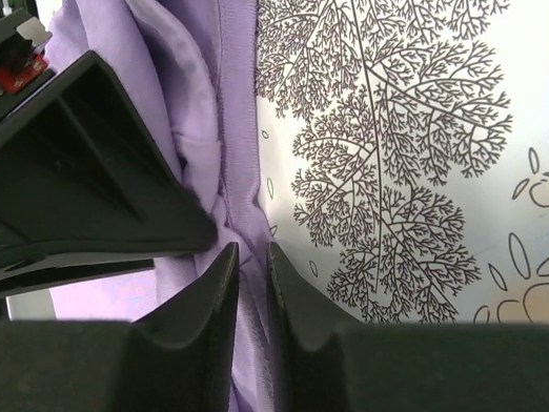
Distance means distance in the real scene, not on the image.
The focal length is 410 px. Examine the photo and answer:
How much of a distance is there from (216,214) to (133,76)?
0.060 meters

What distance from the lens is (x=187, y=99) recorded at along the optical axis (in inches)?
6.26

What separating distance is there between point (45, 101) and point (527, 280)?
4.82 inches

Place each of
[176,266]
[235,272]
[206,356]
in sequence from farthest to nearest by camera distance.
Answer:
[176,266] → [235,272] → [206,356]

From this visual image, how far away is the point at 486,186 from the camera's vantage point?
0.314 ft

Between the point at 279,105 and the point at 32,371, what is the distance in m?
0.122

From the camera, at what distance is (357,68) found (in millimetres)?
117

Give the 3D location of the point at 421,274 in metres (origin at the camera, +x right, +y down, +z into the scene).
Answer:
(0.039, 0.018, 0.111)

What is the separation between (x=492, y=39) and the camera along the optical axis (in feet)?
0.297

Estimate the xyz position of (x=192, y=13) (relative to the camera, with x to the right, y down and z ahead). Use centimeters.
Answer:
(-3.2, -7.6, 15.9)

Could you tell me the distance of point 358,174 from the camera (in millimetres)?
122

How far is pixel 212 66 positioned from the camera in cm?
15.6

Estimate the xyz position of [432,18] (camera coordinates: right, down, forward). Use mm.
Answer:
(38, -45, 99)

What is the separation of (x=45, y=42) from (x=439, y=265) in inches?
4.80

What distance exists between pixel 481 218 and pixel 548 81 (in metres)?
0.032

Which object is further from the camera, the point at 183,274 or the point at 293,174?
the point at 183,274

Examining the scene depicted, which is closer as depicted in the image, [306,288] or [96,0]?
[306,288]

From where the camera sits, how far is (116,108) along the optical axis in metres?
0.129

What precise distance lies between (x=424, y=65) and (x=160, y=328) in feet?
0.281

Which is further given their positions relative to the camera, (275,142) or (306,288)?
(275,142)

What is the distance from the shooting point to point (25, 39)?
105 mm

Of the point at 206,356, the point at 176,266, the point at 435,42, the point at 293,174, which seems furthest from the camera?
the point at 176,266

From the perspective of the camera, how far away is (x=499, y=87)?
91mm
